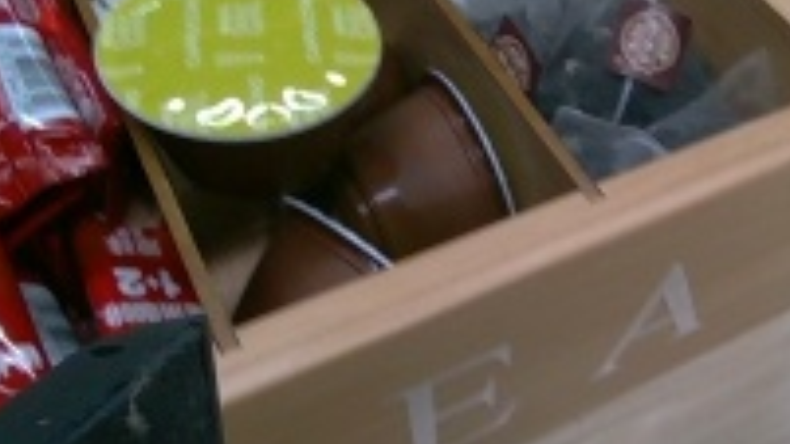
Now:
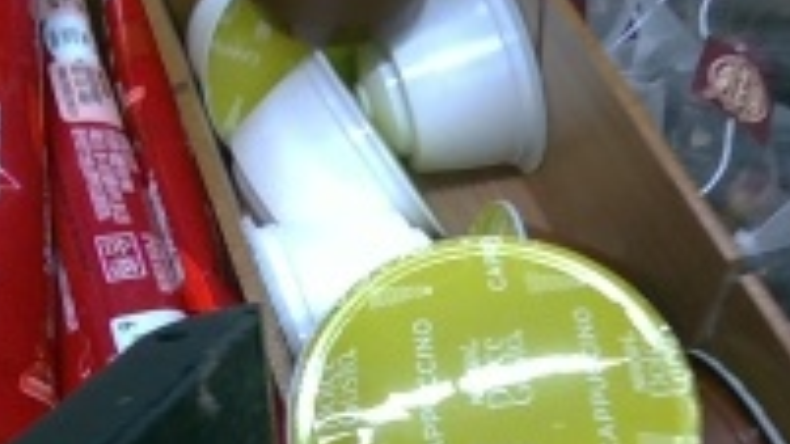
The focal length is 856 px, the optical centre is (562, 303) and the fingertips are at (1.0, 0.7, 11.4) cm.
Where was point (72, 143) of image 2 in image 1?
out of view
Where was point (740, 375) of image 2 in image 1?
[451, 79]
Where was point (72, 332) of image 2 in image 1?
out of view
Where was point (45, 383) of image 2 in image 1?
out of view
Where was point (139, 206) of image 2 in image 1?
out of view
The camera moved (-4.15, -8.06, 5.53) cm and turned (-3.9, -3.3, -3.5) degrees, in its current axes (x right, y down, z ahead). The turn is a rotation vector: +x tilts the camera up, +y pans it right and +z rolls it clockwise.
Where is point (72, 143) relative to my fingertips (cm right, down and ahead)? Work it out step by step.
Match in image 1: out of view, so can't triangulate
Depth ≈ 14.4 cm
Right of the camera = (x - centre x) * depth / focal length = (72 - 562) * 14.4 / 856 = -8.2 cm
Down from the camera = (y - centre y) * depth / focal length = (143 - 303) * 14.4 / 856 = -2.7 cm
Offset = (right, down, depth) - fingertips = (-8.2, -2.7, 14.4) - (1.0, 0.7, 11.4) = (-9.2, -3.4, 3.0) cm
Would closing now pinch that exact spot? no
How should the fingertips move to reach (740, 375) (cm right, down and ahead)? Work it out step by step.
Match in image 1: (451, 79)
Lens distortion: small
Corrected for the turn = (451, 79) rotated by (3.9, 3.3, 3.5) degrees = (515, 12)
Shift in y = 12 - 375 = -363 px
Pixels from centre = 12 - 303 = -291 px
Depth = (focal length * move down - pixels from centre * move ahead) / shift = (856 * (-8.06) - (-291) * 5.53) / (-363) = (-6899.36 - (-1609.23)) / (-363) = -5290.13 / (-363) = 14.6 cm
Right of the camera = (x - centre x) * depth / focal length = (740 - 562) * 14.6 / 856 = 3.0 cm
Down from the camera = (y - centre y) * depth / focal length = (375 - 303) * 14.6 / 856 = 1.2 cm
Offset = (right, down, depth) - fingertips = (3.0, 1.2, 14.6) - (1.0, 0.7, 11.4) = (2.0, 0.5, 3.2) cm
Would closing now pinch that exact spot? no
